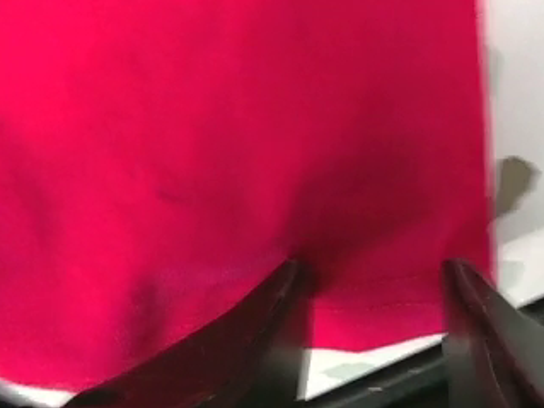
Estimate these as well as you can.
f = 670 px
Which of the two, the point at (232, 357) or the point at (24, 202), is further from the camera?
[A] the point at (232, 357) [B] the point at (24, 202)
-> [B] the point at (24, 202)
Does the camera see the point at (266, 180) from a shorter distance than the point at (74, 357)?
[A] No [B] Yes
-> [B] Yes
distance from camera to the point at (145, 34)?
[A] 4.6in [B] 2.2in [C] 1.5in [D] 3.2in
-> [A] 4.6in
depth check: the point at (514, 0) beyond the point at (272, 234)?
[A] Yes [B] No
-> [B] No
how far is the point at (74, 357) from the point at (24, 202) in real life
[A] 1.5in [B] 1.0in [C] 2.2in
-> [A] 1.5in
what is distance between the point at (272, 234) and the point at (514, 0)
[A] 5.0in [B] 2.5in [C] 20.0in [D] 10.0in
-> [B] 2.5in
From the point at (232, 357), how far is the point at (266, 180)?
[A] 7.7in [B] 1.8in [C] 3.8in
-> [B] 1.8in
